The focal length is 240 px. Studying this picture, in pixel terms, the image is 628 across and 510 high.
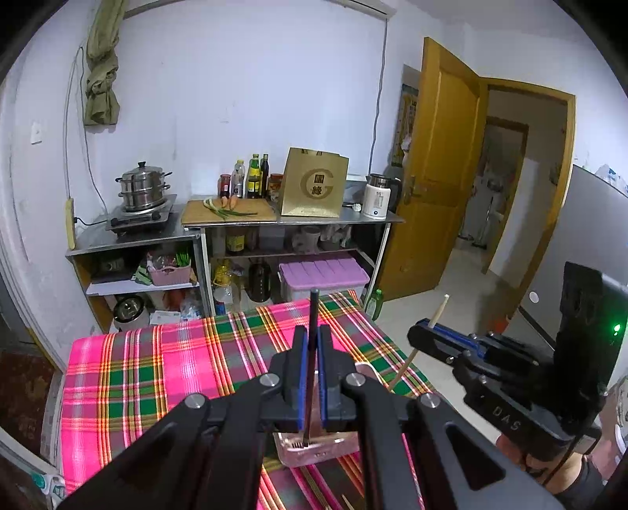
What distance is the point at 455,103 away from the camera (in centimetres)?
110.1

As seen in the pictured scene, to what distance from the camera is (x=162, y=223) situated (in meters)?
0.92

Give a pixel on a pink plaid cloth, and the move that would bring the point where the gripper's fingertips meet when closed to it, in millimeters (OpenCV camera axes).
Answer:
[157,364], offset (-316, 162, 267)

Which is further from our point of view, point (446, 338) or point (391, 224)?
point (391, 224)

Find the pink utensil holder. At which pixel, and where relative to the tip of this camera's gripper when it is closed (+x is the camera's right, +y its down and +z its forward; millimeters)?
[318, 450], offset (11, 215, 134)

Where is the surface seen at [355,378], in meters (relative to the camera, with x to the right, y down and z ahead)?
(0.016, 0.038, 0.078)

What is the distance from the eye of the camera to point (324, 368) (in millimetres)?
86

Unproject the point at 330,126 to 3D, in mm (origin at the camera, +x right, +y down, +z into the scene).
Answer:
(126, -907, 1343)

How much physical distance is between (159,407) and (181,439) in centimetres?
41.6

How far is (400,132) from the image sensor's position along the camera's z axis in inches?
57.33

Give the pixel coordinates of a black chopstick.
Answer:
(313, 314)

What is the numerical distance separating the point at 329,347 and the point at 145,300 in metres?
1.53

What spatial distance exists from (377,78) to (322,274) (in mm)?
1414

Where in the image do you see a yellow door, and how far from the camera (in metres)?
(440, 168), 1.350 metres

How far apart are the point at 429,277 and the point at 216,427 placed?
2.17 metres

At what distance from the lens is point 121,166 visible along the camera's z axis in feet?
3.26

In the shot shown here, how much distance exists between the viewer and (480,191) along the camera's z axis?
2.92m

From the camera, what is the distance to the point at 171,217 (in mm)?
1043

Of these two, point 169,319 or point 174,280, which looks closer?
point 174,280

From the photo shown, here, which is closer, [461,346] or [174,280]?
[461,346]

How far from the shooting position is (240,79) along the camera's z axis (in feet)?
3.32
